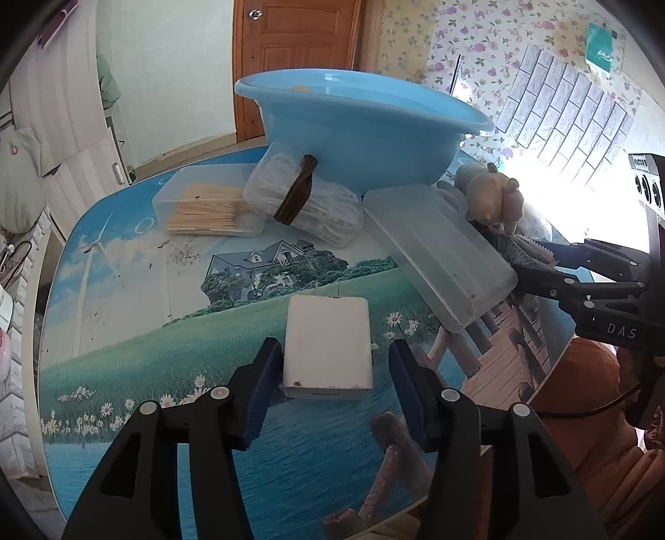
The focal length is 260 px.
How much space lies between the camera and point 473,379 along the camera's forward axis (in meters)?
0.123

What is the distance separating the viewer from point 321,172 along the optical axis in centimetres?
18.5

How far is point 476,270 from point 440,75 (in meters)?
1.596

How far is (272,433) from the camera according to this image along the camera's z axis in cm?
10.0

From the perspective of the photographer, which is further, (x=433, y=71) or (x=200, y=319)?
(x=433, y=71)

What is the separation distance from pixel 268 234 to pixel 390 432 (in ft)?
0.490

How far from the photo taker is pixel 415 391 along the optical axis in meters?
0.078

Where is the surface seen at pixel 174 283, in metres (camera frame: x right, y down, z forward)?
(-0.104, 0.003, 0.145)

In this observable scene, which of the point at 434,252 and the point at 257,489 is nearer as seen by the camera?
the point at 257,489

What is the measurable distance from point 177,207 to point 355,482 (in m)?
0.199

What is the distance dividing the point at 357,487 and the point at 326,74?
1.337 ft

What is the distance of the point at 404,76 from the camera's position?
123.0 cm

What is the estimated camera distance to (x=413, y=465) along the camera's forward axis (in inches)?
3.68

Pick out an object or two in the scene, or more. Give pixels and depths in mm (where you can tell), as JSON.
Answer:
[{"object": "white charger block", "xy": [328, 345], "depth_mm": 106}, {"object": "picture-printed table", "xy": [125, 332], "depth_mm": 118}, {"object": "frosted clear box", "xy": [441, 266]}, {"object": "brown band", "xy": [296, 192]}, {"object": "basin", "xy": [366, 133], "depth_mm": 143}]

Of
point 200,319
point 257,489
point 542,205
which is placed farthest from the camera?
point 542,205

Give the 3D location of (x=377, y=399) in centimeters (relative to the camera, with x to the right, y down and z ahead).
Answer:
(2.1, 5.9, 11.4)

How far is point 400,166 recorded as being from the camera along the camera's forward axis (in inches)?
6.67

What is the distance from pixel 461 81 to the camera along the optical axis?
0.978m
